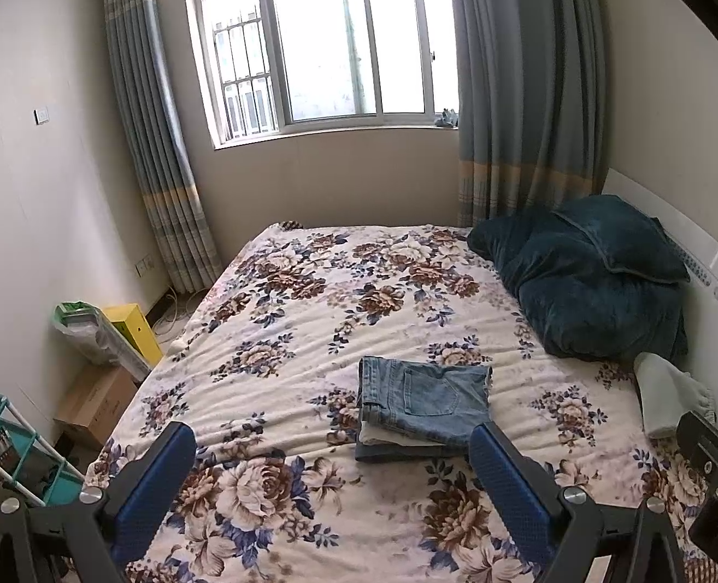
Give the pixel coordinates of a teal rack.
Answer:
(9, 446)

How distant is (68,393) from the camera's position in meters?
1.137

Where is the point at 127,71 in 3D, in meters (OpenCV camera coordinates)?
(-1.272, -1.328, 1.266)

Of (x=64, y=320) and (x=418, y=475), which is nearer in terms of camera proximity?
(x=418, y=475)

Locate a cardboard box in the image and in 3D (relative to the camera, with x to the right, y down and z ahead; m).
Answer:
(95, 405), at (-1.187, 0.489, 1.100)

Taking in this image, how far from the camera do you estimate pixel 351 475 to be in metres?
0.640

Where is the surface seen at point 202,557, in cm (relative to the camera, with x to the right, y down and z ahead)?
(-30.6, 53.0, 45.7)

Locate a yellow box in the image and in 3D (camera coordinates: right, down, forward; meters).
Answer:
(136, 330), at (-1.156, 0.183, 1.459)

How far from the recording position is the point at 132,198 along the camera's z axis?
67.56 inches

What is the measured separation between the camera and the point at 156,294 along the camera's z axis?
1997mm

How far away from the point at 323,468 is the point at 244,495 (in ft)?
0.612

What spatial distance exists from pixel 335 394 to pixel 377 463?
0.224 metres

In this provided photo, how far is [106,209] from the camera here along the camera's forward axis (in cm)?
149.7

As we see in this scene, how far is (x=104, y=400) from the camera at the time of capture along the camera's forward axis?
1.136 m

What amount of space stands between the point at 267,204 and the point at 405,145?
876mm

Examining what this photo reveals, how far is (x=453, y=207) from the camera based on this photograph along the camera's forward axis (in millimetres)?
1795

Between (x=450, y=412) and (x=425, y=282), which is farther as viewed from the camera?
(x=425, y=282)

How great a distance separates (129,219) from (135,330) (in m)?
0.759

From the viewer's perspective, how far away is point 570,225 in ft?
3.803

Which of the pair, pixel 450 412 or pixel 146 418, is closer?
pixel 450 412

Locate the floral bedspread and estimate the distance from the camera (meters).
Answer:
[307, 304], 1.163 meters
